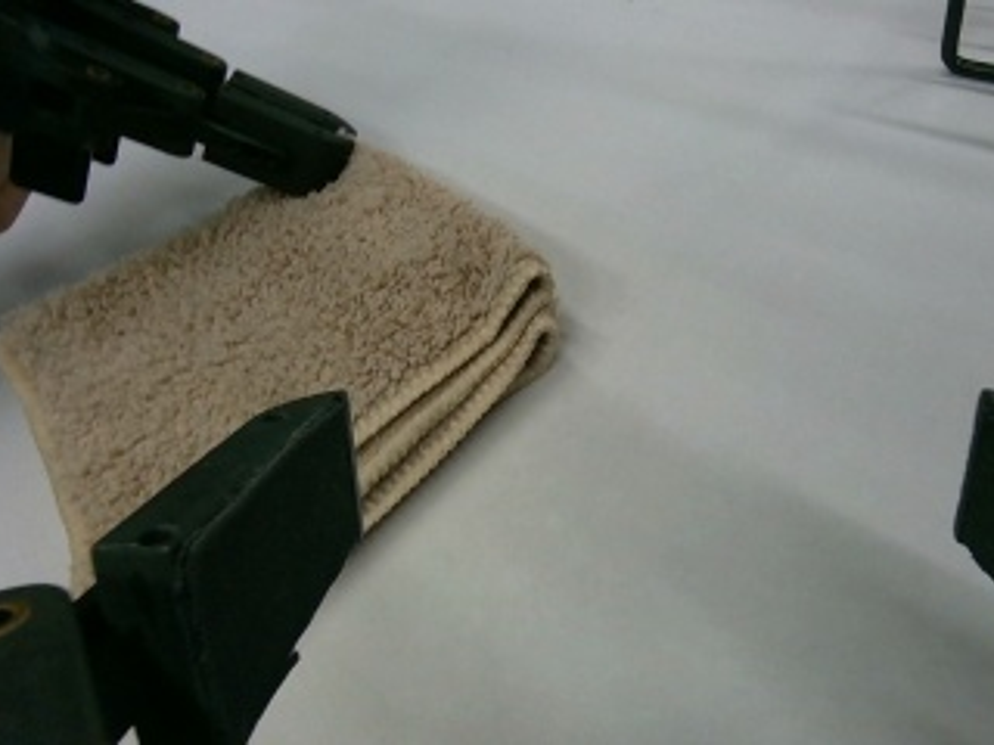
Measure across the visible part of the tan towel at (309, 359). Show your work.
Physical size ≈ 13.6 cm
Opposite edges: (49, 467), (543, 264)
Size in the image = √((543 - 49)² + (467 - 264)²) = 534 px
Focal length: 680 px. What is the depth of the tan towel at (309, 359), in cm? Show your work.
Distance from the camera = focal length × physical size / size in the image = 680 × 13.6 / 534 = 17.3 cm
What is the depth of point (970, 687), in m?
0.11
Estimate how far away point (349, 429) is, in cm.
8.7
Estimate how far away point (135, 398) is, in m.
0.18
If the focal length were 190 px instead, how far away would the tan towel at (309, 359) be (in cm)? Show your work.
Distance from the camera = focal length × physical size / size in the image = 190 × 13.6 / 534 = 4.8 cm
